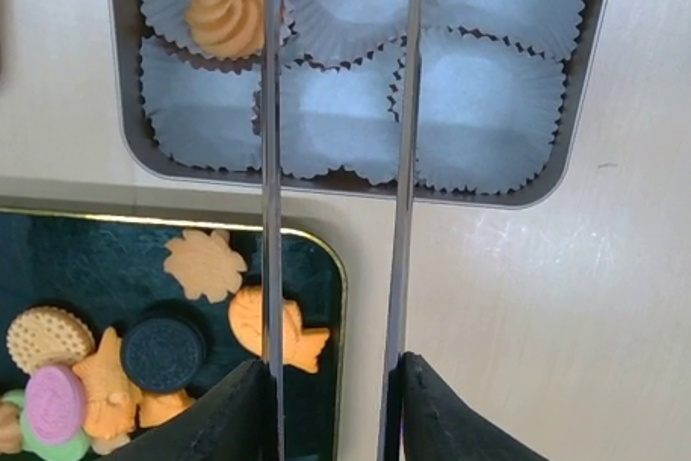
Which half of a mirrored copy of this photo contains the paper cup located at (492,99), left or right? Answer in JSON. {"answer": "left"}
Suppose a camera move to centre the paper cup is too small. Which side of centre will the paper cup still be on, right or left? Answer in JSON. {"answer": "right"}
